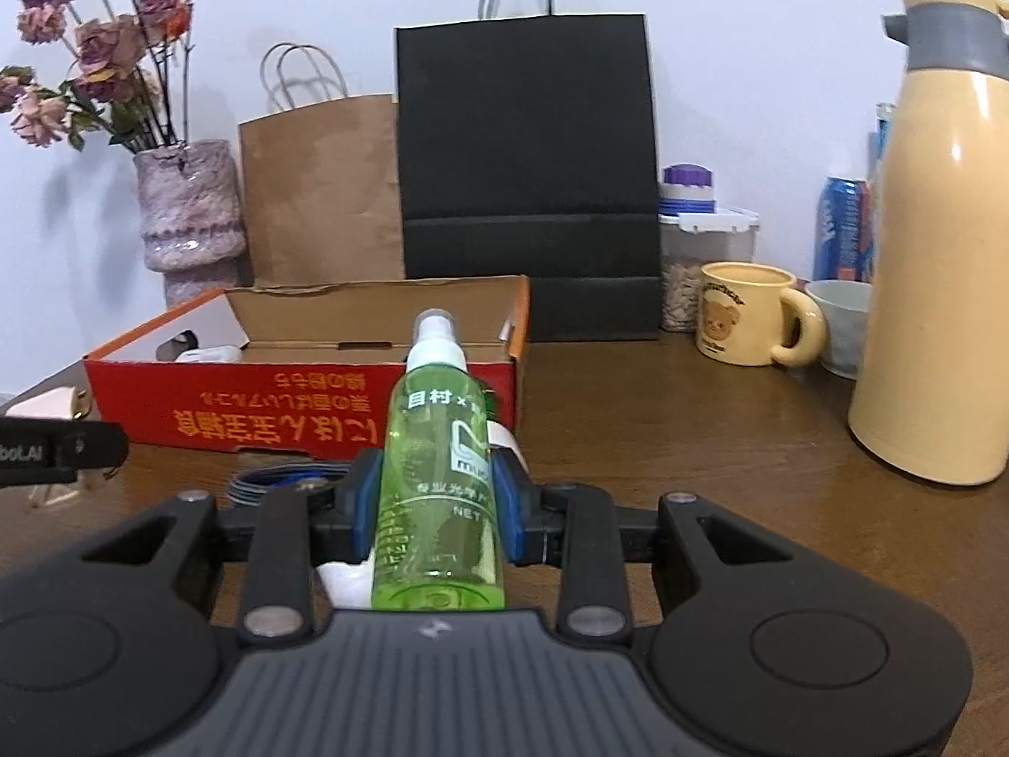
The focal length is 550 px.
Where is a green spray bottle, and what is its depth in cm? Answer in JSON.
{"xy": [437, 552], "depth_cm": 10.3}
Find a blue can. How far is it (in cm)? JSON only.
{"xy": [843, 202], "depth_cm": 50.2}
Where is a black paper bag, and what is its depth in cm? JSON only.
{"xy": [528, 145], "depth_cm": 49.7}
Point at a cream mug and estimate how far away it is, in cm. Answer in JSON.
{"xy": [745, 302], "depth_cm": 42.2}
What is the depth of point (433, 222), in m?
0.535
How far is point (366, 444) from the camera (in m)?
0.336
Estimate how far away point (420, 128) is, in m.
0.512
